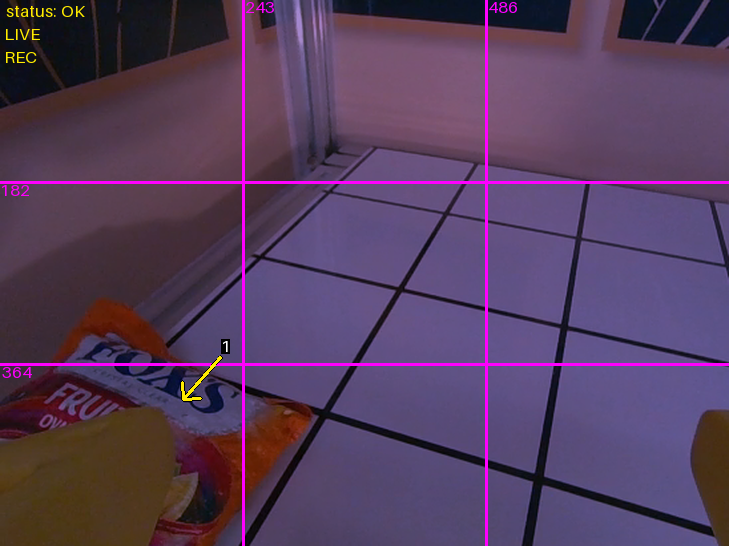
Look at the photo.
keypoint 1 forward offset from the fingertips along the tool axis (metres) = 0.089
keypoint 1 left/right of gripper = left
